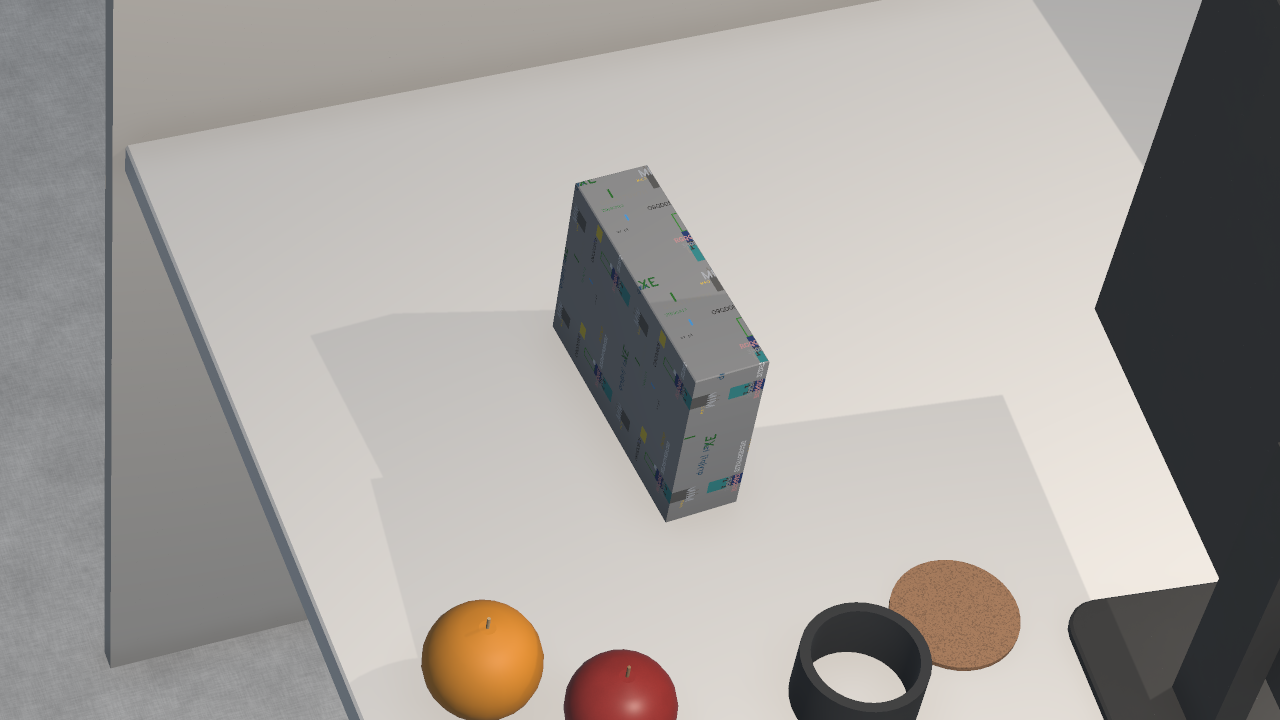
Comparing the surface at [158, 576] and the surface at [1184, 485], the smaller distance from the camera belongs to the surface at [1184, 485].
Comparing the surface at [22, 509] and the box at pixel [658, 343], the smaller distance from the camera belongs to the box at pixel [658, 343].
The image puts the surface at [979, 642] at a depth of 2.3 m.
The surface at [658, 686] lies at roughly 2.1 m from the camera.
The scene depth at the coaster at pixel [958, 613] is 2.3 m.
In this image, the depth of the surface at [1149, 686] is roughly 2.2 m.
Relative to the camera, the surface at [1001, 591] sits at a depth of 2.3 m.
